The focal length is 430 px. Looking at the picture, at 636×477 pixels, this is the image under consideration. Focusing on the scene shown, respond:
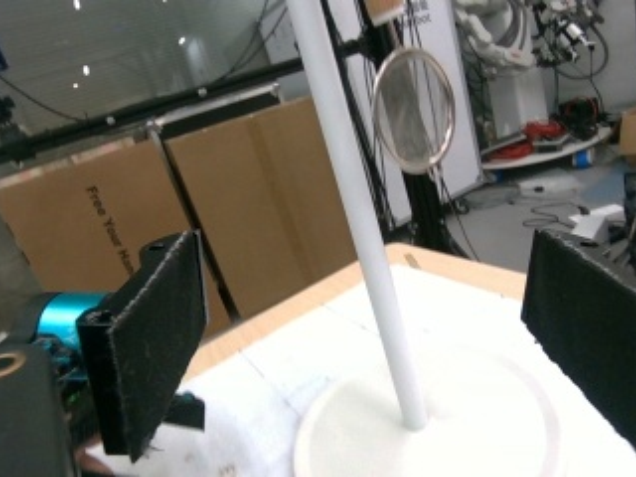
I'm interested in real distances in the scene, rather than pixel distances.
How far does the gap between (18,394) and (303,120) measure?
6.785 ft

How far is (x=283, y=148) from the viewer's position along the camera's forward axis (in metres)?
2.018

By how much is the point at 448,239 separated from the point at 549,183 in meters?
1.214

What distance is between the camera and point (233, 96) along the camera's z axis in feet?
6.935

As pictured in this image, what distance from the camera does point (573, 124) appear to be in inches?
108.09

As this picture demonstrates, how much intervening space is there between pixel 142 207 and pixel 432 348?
1.657 metres

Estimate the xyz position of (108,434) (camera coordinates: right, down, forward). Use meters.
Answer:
(-0.033, 0.030, 0.067)

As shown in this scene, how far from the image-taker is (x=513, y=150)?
2.748 meters

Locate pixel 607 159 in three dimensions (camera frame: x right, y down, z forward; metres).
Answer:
(1.720, -0.468, 2.545)

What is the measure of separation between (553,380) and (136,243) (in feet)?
5.805

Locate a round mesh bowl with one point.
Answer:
(414, 112)

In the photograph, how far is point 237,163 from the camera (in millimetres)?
1949

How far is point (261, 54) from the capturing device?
9.030ft

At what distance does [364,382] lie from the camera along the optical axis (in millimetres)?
410

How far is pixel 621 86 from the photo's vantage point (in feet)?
8.673

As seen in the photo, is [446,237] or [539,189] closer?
[446,237]

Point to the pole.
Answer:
[350,209]

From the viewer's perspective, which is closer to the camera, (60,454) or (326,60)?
(60,454)

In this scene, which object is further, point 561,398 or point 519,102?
point 519,102
